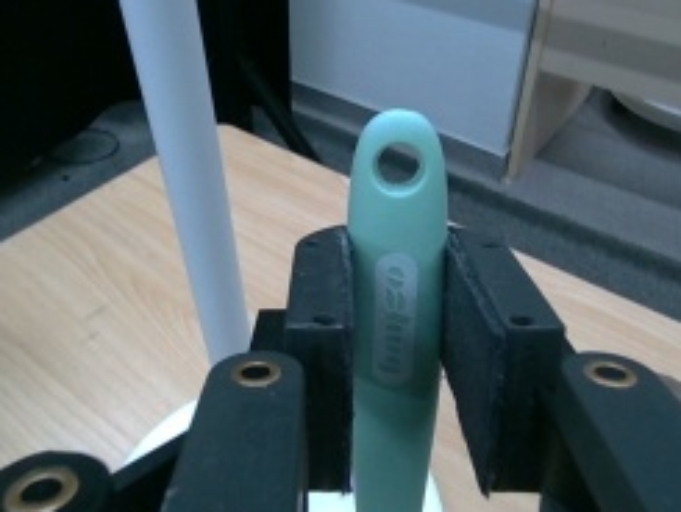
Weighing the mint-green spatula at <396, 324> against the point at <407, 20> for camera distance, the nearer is the mint-green spatula at <396, 324>.
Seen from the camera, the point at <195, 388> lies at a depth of 446 millimeters.
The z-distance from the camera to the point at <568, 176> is 1678 millimeters.
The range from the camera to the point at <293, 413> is 63 millimeters.
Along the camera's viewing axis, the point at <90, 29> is 1602 millimeters out.
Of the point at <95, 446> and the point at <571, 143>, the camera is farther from the point at <571, 143>.
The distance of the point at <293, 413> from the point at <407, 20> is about 1622 millimeters.
